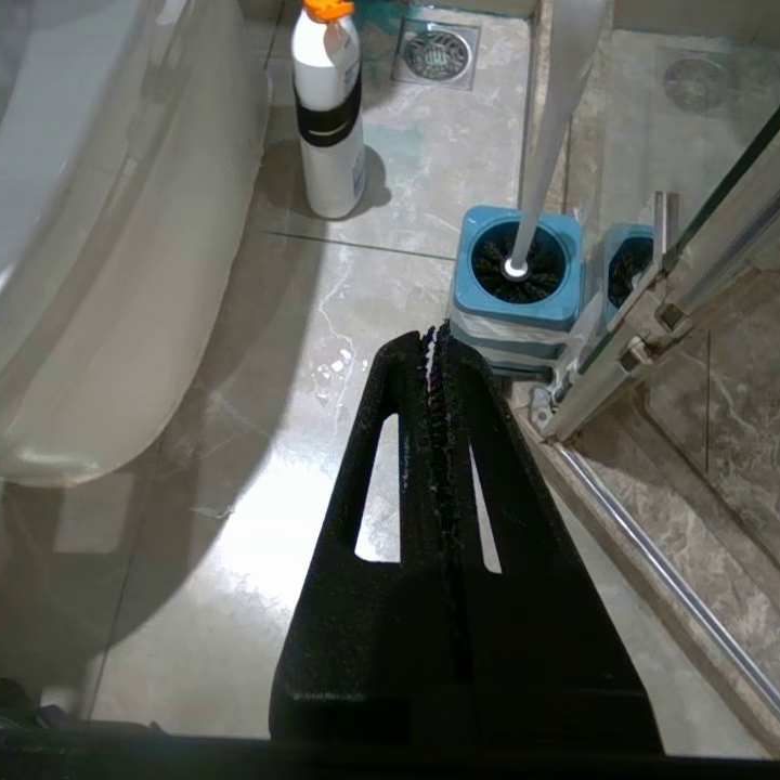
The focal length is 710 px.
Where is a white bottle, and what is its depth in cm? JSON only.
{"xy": [323, 36], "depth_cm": 56.4}
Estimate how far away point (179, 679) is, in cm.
61.8
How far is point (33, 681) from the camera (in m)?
0.623
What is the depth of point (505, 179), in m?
0.813
